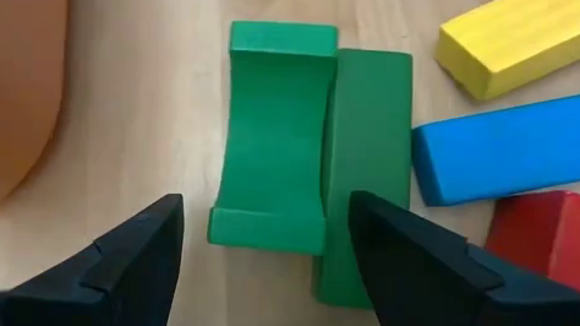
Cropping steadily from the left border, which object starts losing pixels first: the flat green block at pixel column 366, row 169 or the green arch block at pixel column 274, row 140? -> the green arch block
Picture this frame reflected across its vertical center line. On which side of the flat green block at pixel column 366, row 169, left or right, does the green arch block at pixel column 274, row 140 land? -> right
